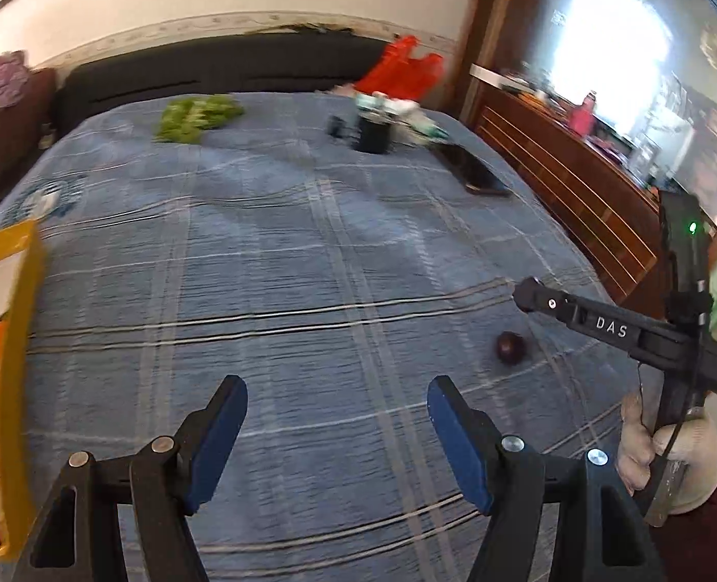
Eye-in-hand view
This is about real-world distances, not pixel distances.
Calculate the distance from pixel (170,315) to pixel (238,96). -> 54.5 centimetres
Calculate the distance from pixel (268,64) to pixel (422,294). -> 140.8 centimetres
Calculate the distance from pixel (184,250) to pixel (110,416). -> 15.7 centimetres
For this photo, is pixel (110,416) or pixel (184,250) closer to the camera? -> pixel (110,416)
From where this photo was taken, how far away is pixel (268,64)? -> 111.2 centimetres
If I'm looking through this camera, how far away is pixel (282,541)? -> 12.4 centimetres
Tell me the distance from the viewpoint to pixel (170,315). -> 20.4 centimetres
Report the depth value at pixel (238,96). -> 53.0 centimetres
